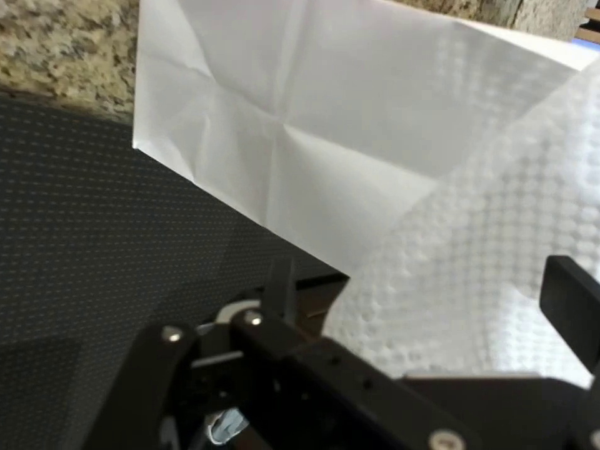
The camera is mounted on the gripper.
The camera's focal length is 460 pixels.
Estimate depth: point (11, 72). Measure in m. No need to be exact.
0.28
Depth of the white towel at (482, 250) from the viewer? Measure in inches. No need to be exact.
7
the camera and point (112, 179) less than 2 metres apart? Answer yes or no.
yes
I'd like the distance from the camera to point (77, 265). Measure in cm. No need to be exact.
129
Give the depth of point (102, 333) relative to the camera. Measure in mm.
1474
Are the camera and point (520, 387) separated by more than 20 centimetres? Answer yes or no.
no
